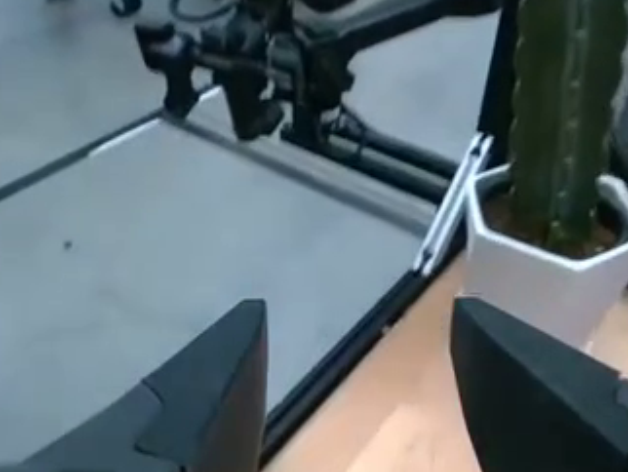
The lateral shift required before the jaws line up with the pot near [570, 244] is 0.184 metres right.
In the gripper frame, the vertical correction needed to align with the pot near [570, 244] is 0.124 metres down.
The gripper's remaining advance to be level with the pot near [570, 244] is 0.341 metres.
